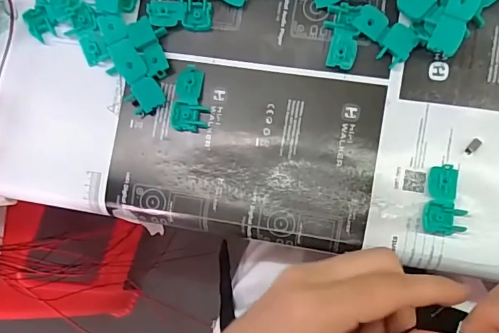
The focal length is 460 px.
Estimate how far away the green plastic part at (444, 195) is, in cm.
29.2
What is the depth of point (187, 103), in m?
0.32
